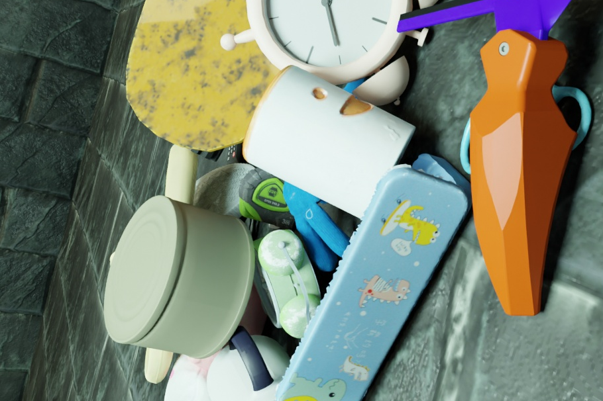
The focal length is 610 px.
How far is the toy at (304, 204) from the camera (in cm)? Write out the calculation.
Edges: (346, 84), (329, 272)
Actual span across the view: about 17.0 cm
Span in pixels = sqrt((346 - 329)^2 + (272 - 84)^2) = 189 px
Distance = focal length * actual span / span in pixels = 610 * 17.0 / 189 = 54.9 cm
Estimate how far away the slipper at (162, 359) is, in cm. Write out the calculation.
Edges: (184, 147), (156, 384)
Actual span across the view: about 25.4 cm
Span in pixels = sqrt((184 - 156)^2 + (384 - 147)^2) = 239 px
Distance = focal length * actual span / span in pixels = 610 * 25.4 / 239 = 64.8 cm
